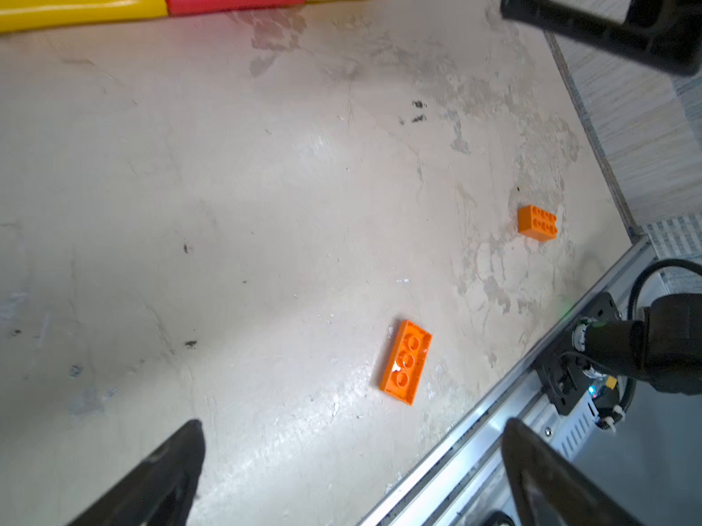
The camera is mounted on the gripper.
forward distance from the jaw tips along the gripper's pointing direction to the orange lego brick at (406,363) (inches):
5.8
the orange lego brick at (406,363) side relative to gripper (left/right):
right
